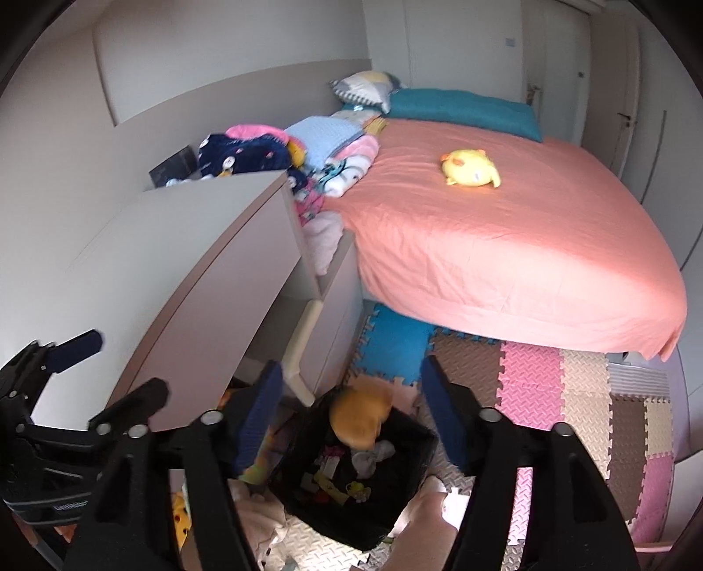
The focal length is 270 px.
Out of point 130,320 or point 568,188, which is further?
point 568,188

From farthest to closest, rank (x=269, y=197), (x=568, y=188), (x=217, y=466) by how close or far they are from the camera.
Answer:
1. (x=568, y=188)
2. (x=269, y=197)
3. (x=217, y=466)

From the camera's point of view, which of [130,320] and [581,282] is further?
[581,282]

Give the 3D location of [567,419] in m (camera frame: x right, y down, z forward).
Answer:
(0.792, 0.454, 0.671)

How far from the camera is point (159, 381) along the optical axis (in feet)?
0.364

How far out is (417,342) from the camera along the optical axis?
1008 millimetres

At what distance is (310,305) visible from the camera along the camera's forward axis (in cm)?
62.2

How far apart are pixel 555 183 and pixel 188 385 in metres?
1.381

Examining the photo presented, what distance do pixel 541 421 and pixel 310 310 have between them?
870 mm

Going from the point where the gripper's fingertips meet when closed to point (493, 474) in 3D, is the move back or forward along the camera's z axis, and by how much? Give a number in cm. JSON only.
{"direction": "back", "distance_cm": 7.9}

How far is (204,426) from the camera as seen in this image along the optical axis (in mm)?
69

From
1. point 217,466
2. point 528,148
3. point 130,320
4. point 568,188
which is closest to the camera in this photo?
point 217,466

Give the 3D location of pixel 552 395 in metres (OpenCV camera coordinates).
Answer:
(0.746, 0.373, 0.750)

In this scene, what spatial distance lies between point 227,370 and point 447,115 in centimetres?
183.9

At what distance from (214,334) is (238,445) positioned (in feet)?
0.930

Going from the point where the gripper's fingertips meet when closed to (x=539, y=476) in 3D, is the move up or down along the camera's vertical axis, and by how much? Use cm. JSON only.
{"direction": "down", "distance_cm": 2.0}

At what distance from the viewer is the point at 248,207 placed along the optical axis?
1.102 ft

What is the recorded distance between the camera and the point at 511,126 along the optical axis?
4.190ft

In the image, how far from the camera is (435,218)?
2.397 feet

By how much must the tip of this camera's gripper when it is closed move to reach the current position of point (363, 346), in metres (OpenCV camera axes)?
(0.043, 0.159, 0.896)

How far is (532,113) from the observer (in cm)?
126.5

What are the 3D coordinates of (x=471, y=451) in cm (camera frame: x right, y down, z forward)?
(3.5, 4.6, 6.4)

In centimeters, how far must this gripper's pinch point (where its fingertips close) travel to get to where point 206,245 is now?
25.6

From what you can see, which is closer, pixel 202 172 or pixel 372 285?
pixel 202 172

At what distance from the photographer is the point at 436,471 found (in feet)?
2.202

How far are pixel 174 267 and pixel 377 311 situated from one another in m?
0.914

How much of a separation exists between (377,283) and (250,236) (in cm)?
59.8
